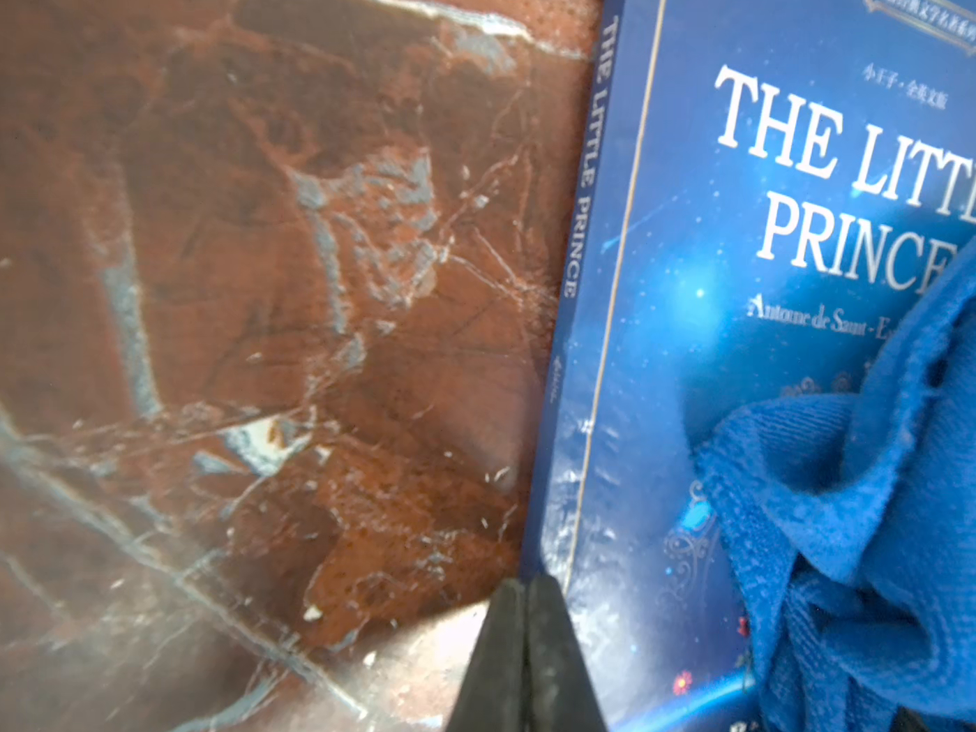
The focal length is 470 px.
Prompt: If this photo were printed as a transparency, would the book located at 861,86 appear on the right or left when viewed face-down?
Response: left

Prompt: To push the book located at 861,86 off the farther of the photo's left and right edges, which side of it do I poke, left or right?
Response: right

